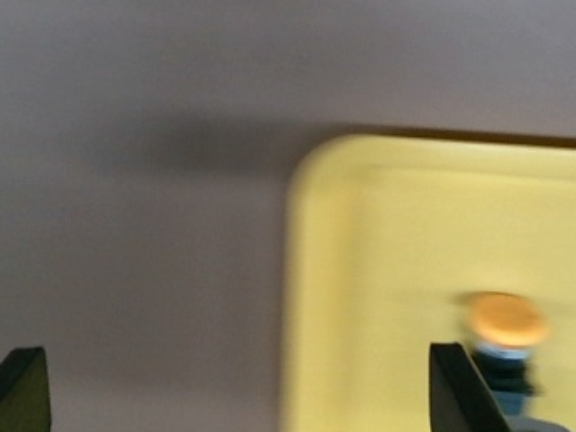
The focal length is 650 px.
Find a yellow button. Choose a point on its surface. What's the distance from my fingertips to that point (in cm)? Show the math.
Where the fingertips would meet: pixel (239, 355), depth ≈ 16.4 cm
Yellow button: pixel (503, 318), depth ≈ 33.7 cm
Ahead = object depth − fingertip depth = 33.7 − 16.4 = 17.3 cm
Right of the fingertips ≈ 12.6 cm
Down from the fingertips ≈ 4.4 cm
Distance = √(ahead² + right² + down²) = √(17.3² + 12.6² + 4.4²) = 21.8 cm
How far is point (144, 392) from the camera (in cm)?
40.0
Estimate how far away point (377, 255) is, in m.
0.354
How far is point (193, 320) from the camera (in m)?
0.381
